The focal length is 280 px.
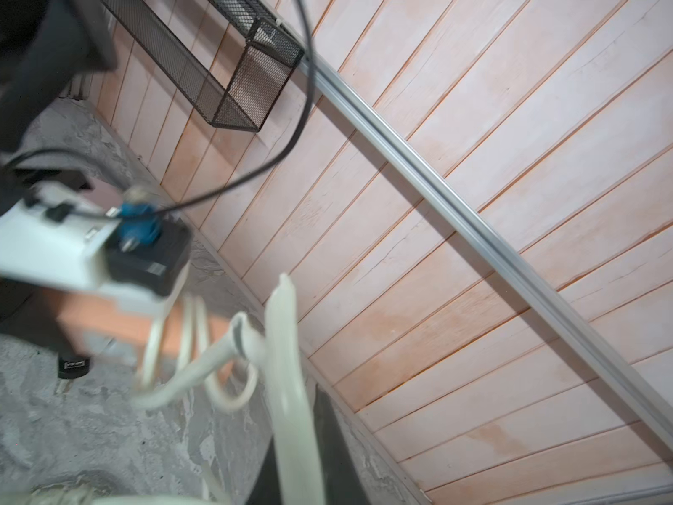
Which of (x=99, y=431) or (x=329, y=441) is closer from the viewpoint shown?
(x=329, y=441)

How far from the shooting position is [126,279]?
13.1cm

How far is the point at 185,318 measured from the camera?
17.6 centimetres

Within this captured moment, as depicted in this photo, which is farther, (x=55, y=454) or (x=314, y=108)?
(x=314, y=108)

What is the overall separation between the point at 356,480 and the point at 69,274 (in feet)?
0.482

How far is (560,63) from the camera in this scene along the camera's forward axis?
1.170 ft

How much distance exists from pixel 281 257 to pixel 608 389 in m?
0.523

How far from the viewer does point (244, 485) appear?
0.355 meters

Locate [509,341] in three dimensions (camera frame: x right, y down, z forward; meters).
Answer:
(0.258, 0.125, 0.457)

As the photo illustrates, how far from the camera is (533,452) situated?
48.1 cm

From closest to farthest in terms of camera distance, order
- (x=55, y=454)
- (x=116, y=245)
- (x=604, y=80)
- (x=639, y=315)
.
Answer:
(x=116, y=245)
(x=55, y=454)
(x=604, y=80)
(x=639, y=315)

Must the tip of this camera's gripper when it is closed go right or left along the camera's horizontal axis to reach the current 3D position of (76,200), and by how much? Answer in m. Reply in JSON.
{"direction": "left", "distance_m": 0.123}

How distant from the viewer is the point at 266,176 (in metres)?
0.517

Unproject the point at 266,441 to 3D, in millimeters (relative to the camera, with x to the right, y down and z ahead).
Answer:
(-104, 258, 406)

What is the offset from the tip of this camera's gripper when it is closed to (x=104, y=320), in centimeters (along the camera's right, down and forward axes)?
(-13.0, -1.2, 6.0)

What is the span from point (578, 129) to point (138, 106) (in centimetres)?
75.7

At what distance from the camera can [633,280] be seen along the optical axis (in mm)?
387

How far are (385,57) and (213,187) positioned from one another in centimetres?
38.2

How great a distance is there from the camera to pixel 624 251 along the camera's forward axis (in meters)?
0.383

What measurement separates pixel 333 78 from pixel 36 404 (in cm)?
50.8

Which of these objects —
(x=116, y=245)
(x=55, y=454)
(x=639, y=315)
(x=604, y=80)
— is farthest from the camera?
(x=639, y=315)

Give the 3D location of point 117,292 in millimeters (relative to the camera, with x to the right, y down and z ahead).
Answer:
(-114, 19, 135)

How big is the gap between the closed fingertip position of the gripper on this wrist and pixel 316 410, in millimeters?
13

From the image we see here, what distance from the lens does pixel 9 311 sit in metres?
0.131

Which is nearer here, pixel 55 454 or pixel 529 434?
pixel 55 454

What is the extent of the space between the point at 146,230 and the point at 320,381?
1.598 feet

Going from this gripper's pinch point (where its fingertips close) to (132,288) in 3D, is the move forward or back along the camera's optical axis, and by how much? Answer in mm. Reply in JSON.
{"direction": "forward", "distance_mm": 40}
